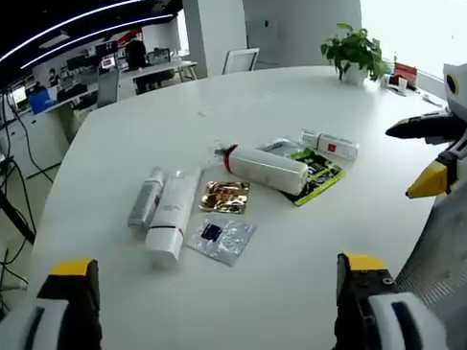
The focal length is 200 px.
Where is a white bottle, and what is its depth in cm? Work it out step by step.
Location: (281, 173)
Opposite edges: (256, 181), (266, 152)
Span in pixels = sqrt((266 - 256)**2 + (181 - 152)**2) = 31 px
Actual span ~ 4.6 cm
Depth = focal length * actual span / span in pixels = 200 * 4.6 / 31 = 29.7 cm
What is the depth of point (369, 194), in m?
0.25
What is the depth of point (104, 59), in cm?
384.4
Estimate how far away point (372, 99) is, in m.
0.64
